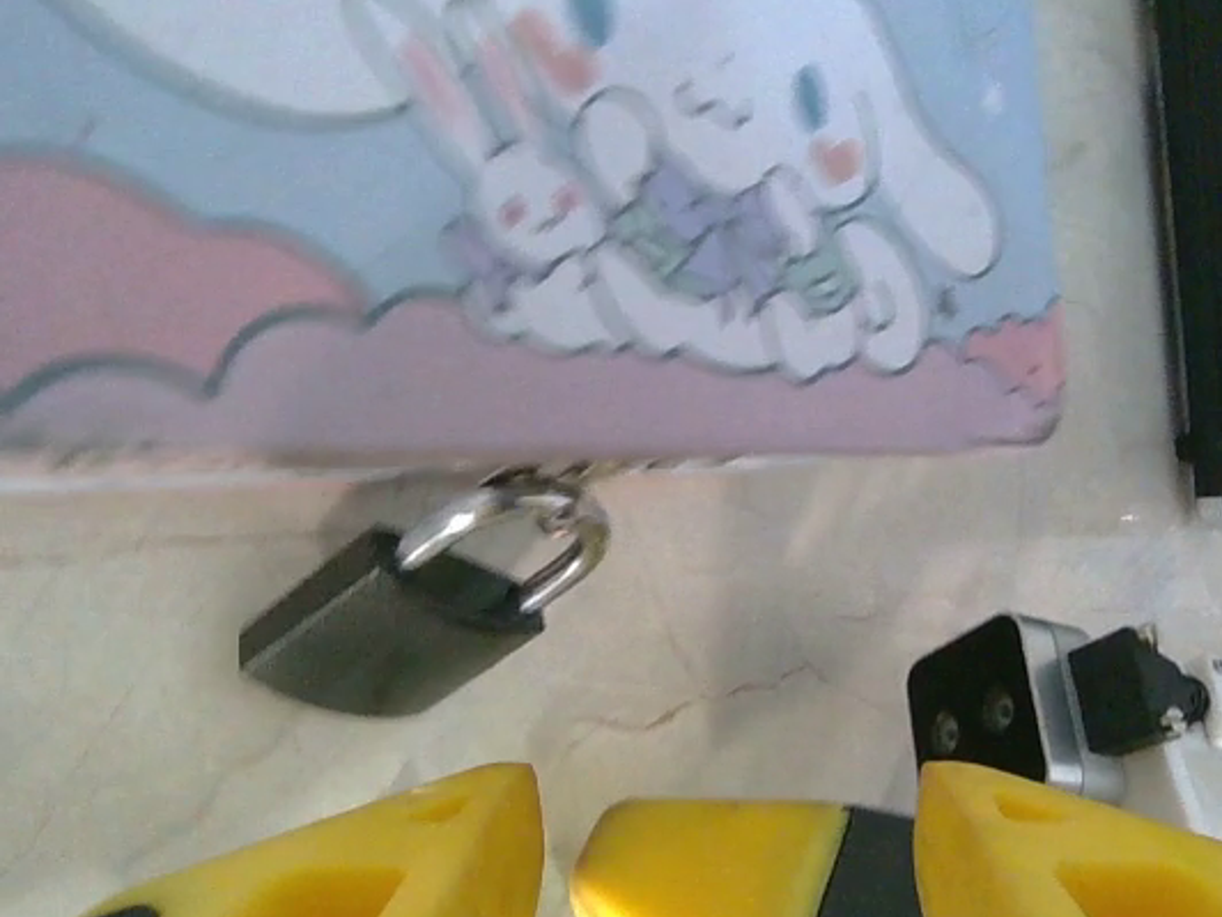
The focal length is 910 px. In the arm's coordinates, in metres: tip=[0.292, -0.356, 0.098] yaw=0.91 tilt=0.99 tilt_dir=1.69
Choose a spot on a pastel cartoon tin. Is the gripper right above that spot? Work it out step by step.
Pastel cartoon tin: at (690, 171)
Spot straight below the gripper: (379, 749)
Error right in the image ~ -0.006 m (as if seen from straight overhead; perspective puts the point's pixel right of the landing spot)
Error up in the image ~ 0.068 m
Image right, in the arm's axes = (cos(yaw), sin(yaw)) = (cos(0.91), sin(0.91)) = (0.614, 0.790)
Image up, in the arm's axes = (-sin(yaw), cos(yaw)) = (-0.790, 0.614)
Move = error right * image right + error up * image up = -0.006 * (0.614, 0.790) + 0.068 * (-0.790, 0.614) = (-0.057, 0.037) m
Goal = tip + move = (0.292, -0.356) + (-0.057, 0.037) = (0.235, -0.319) m
Length of the move = sqrt((-0.057)**2 + 0.037**2) = 0.068 m
Lined up (within 0.02 m)? 0.068 >= 0.02, so no
